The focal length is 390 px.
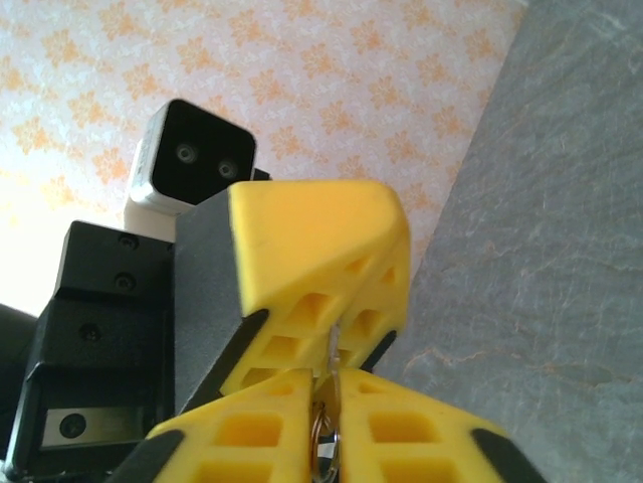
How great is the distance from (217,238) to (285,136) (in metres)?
0.589

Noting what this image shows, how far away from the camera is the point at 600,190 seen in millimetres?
347

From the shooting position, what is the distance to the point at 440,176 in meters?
0.699

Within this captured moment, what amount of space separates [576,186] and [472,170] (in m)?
0.226

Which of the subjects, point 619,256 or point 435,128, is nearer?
point 619,256

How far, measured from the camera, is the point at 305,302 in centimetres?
8.9

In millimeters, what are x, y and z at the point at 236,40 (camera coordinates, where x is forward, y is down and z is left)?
(628, -317, 143)

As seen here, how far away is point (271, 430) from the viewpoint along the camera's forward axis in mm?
73

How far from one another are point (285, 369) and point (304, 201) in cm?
4.1

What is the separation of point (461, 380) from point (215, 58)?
0.587 metres

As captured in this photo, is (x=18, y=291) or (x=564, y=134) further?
(x=18, y=291)

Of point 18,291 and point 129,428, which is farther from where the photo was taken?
point 18,291

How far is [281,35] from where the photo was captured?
0.636m

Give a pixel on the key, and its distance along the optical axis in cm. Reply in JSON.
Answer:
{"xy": [332, 347], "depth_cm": 9.4}

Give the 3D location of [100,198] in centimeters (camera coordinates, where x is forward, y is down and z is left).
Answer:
(63.4, -6.4, 36.5)

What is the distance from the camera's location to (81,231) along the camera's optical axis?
0.118 metres

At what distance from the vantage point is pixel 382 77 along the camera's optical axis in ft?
2.179

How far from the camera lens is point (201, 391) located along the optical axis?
87 mm

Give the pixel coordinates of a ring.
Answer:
(324, 443)
